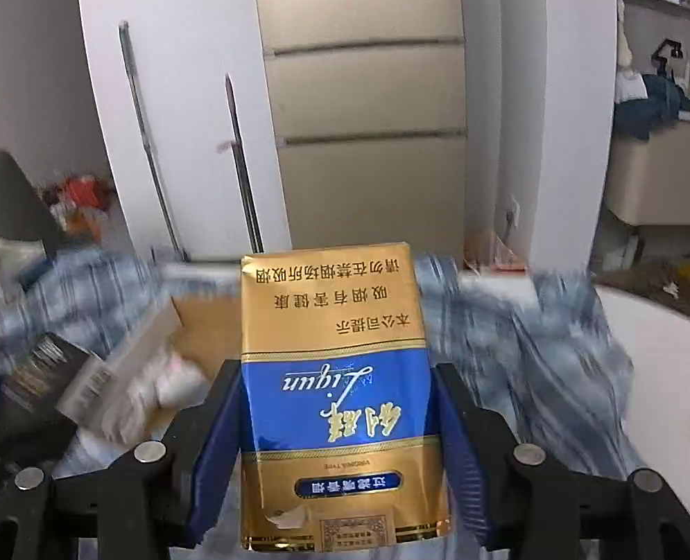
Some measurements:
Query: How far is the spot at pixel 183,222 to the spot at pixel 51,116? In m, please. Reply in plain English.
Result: Measured in 3D, the distance from the spot at pixel 183,222 to the spot at pixel 51,116 is 1.880 metres.
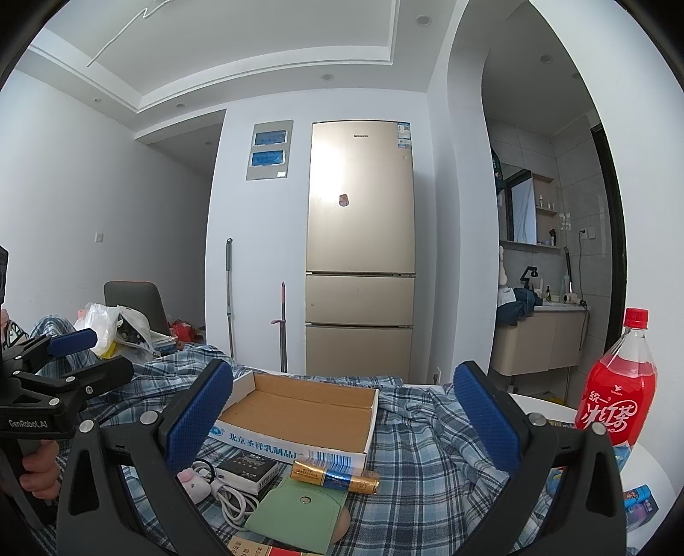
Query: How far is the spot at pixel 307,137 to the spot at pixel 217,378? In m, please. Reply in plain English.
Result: Measured in 3D, the distance from the spot at pixel 307,137 to the spot at pixel 217,378 is 2.007 metres.
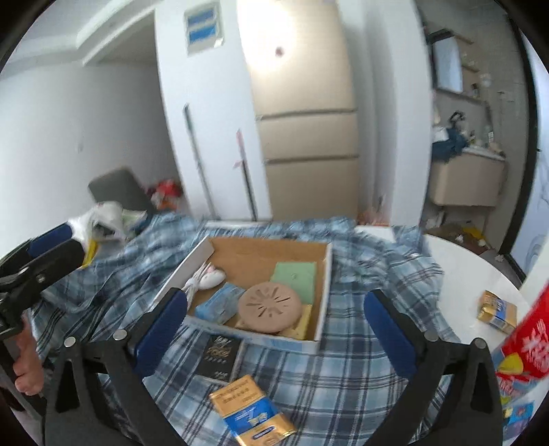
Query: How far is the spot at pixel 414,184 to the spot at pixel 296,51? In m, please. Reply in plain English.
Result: Measured in 3D, the distance from the spot at pixel 414,184 to the spot at pixel 296,51 is 1.017 metres.
